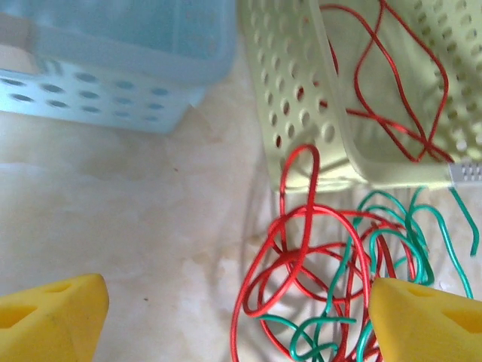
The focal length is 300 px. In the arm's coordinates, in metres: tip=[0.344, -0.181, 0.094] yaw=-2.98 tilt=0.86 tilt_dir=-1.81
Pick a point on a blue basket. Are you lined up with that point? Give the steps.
Blue basket: pixel (114, 63)
Going straight down, the gripper lands at: (178, 286)
Offset right in the picture ≈ -0.045 m
Offset up in the picture ≈ 0.069 m
Picture right, in the arm's axes = (cos(yaw), sin(yaw)) = (cos(-2.98), sin(-2.98)) = (-0.987, -0.161)
Picture up, in the arm's axes = (-sin(yaw), cos(yaw)) = (0.161, -0.987)
Move = offset right × picture right + offset up × picture up = -0.045 × (-0.987, -0.161) + 0.069 × (0.161, -0.987) = (0.056, -0.061) m
Goal = tip + move = (0.344, -0.181) + (0.056, -0.061) = (0.400, -0.242) m
Distance to move = √(0.056² + (-0.061)²) = 0.083 m
Lined up (within 0.02 m)? 0.083 ≥ 0.02, so no
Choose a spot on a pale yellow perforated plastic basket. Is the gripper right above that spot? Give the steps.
Pale yellow perforated plastic basket: pixel (288, 33)
Going straight down, the gripper lands at: (178, 286)
Offset right in the picture ≈ 0.037 m
Offset up in the picture ≈ 0.132 m
Picture right, in the arm's axes = (cos(yaw), sin(yaw)) = (cos(-2.98), sin(-2.98)) = (-0.987, -0.161)
Picture up, in the arm's axes = (-sin(yaw), cos(yaw)) = (0.161, -0.987)
Move = offset right × picture right + offset up × picture up = 0.037 × (-0.987, -0.161) + 0.132 × (0.161, -0.987) = (-0.015, -0.136) m
Goal = tip + move = (0.344, -0.181) + (-0.015, -0.136) = (0.329, -0.317) m
Distance to move = √((-0.015)² + (-0.136)²) = 0.137 m
Lined up (within 0.02 m)? 0.137 ≥ 0.02, so no
